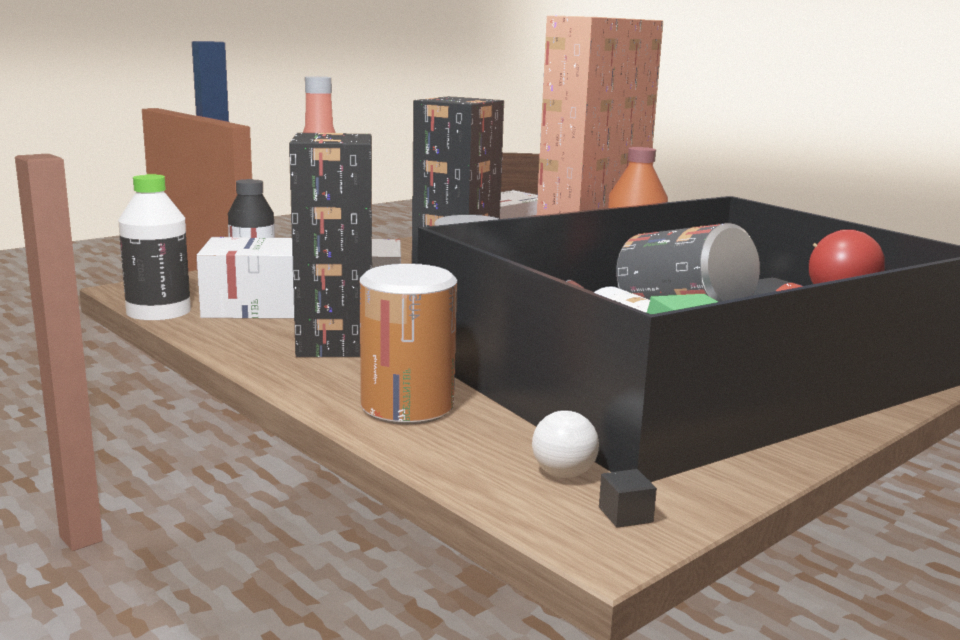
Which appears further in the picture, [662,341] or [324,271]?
[324,271]

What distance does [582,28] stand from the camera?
989 mm

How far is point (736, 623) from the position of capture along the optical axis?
1954mm

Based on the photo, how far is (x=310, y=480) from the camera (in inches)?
98.41

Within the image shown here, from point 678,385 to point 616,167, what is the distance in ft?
1.730

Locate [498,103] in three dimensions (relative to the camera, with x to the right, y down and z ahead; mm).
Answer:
(20, -231, 998)

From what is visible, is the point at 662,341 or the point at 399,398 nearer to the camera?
the point at 662,341

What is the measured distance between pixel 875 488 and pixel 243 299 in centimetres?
213.3

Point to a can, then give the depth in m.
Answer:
[407, 343], 0.693 m

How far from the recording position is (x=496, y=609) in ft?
6.480

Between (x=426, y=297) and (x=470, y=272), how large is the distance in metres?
0.092

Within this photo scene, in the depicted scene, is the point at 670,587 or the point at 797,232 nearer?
the point at 670,587

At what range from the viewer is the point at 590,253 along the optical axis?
94.7 centimetres

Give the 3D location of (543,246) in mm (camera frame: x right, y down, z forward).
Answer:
(62, -71, 911)

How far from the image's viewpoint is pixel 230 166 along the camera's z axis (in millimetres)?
3463

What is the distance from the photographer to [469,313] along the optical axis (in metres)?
0.780

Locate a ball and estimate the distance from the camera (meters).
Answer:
(565, 444), 0.617 meters

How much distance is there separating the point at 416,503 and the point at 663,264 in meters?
0.325

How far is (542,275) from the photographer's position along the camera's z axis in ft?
2.252
